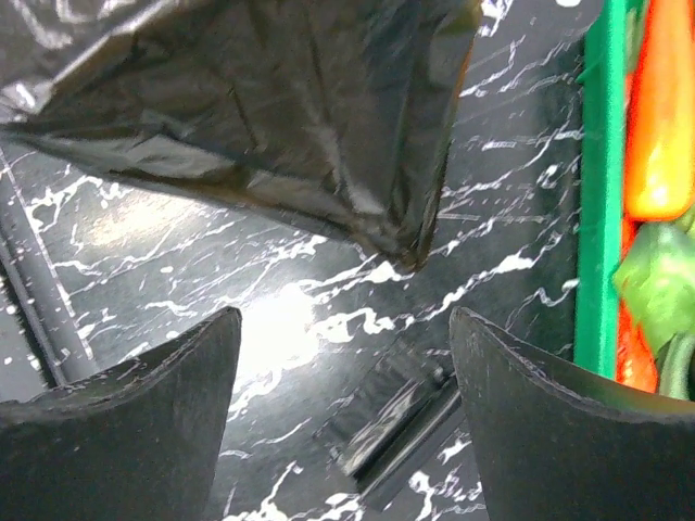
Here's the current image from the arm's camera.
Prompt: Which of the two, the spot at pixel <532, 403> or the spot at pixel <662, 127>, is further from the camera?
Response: the spot at pixel <662, 127>

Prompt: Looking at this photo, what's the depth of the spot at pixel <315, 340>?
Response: 35.6 centimeters

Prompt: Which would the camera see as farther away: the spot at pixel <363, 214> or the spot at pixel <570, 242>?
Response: the spot at pixel <570, 242>

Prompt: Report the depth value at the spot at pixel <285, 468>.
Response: 35.5 centimeters

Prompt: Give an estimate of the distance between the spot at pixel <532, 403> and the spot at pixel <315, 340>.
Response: 28.2 centimeters

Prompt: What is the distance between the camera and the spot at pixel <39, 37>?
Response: 6.9 centimeters

